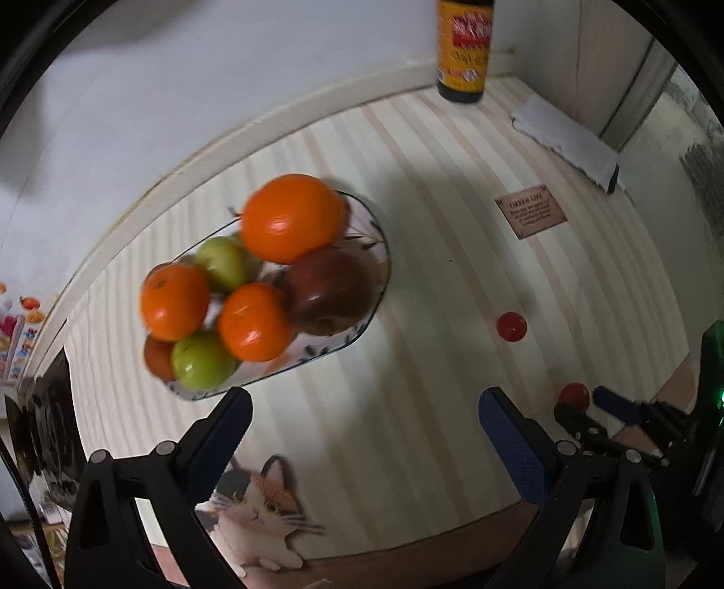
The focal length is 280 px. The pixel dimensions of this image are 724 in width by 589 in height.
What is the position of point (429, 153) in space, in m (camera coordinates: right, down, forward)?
(0.071, -0.168, 0.263)

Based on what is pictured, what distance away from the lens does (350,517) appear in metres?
0.20

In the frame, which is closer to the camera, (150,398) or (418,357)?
(418,357)

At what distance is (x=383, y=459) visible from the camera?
210mm

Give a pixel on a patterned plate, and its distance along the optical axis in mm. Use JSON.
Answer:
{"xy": [376, 290], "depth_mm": 209}

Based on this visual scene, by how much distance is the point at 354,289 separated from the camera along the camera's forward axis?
182 mm

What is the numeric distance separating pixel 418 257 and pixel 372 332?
0.08 m

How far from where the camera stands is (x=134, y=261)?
308 millimetres

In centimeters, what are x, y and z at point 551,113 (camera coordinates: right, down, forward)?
(24.9, -25.9, 23.6)

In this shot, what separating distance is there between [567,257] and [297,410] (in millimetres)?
296

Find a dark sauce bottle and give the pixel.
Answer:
(462, 50)

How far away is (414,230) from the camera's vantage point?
0.810 feet

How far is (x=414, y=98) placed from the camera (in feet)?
0.93

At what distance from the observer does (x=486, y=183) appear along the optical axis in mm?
246

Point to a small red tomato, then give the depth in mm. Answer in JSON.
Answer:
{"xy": [512, 327], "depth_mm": 198}

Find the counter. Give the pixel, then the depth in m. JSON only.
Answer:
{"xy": [421, 345], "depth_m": 0.225}

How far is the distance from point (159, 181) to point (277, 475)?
15.36 inches

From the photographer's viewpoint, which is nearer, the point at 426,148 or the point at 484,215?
the point at 484,215

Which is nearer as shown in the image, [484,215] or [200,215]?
[484,215]

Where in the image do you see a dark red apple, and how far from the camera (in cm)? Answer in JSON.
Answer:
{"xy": [331, 290], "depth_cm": 17.5}

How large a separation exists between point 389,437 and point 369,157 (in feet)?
0.92

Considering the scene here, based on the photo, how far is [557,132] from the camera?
230 mm
